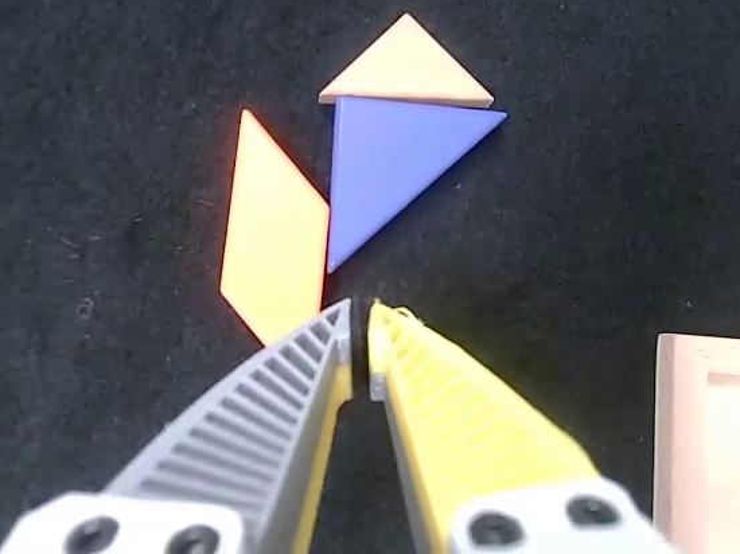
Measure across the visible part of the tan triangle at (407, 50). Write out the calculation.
Real size ≈ 2.4 cm
Endpoints: (406, 99), (408, 13)
Apparent size = √((408 - 406)² + (99 - 13)²) = 86 px
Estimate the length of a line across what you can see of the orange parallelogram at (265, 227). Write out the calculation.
Real size ≈ 2.6 cm
Endpoints: (228, 224), (326, 234)
Apparent size = √((326 - 228)² + (234 - 224)²) = 99 px
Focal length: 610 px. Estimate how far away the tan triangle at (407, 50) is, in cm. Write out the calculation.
Depth = focal length × real size / apparent size = 610 × 2.4 / 86 = 17.0 cm
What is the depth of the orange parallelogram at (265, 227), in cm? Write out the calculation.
Depth = focal length × real size / apparent size = 610 × 2.6 / 99 = 16.0 cm
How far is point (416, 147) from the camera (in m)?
0.166
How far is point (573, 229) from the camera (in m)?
0.176
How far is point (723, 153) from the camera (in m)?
0.186
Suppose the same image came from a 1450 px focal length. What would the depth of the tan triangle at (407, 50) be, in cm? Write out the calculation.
Depth = focal length × real size / apparent size = 1450 × 2.4 / 86 = 40.5 cm
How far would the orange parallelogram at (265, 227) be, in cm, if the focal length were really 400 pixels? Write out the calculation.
Depth = focal length × real size / apparent size = 400 × 2.6 / 99 = 10.5 cm
